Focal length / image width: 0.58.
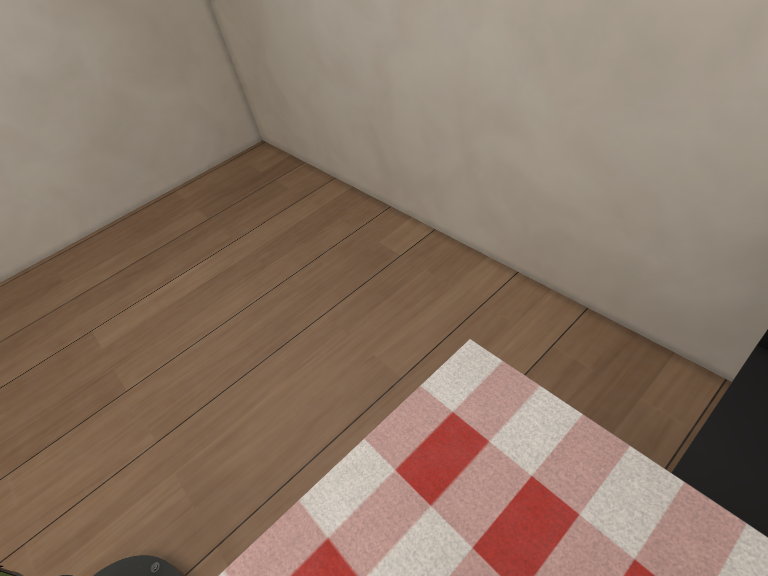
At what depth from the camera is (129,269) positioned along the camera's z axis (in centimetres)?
241.6

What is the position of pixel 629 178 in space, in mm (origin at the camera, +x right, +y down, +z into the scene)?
(710, -316, 1323)

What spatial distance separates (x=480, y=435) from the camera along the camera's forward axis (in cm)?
70.0

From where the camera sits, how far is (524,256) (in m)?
1.86

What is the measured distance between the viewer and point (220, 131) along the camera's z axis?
296.9cm

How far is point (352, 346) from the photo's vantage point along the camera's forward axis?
1.82 metres

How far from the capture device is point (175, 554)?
1.39m

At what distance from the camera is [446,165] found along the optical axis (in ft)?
6.21

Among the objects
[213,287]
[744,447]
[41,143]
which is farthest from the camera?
[41,143]

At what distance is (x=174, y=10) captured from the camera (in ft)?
8.18

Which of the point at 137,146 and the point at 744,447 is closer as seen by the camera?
the point at 744,447

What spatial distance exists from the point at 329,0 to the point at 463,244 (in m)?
1.15

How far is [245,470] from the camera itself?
1.54 metres

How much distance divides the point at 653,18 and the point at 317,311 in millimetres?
1488

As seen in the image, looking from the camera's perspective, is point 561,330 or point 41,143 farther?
point 41,143

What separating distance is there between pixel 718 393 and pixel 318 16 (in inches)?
81.17

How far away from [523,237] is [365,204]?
96.5 cm

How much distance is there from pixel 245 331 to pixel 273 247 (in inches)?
21.37

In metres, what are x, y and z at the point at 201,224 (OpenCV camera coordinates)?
(-1.035, -0.360, 2.597)

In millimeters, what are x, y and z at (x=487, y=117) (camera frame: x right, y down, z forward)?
(358, -589, 1582)

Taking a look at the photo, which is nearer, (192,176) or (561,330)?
(561,330)

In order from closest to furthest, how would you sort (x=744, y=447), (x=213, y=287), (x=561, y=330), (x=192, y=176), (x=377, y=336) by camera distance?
(x=744, y=447)
(x=561, y=330)
(x=377, y=336)
(x=213, y=287)
(x=192, y=176)

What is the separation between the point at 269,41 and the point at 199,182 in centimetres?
101.6
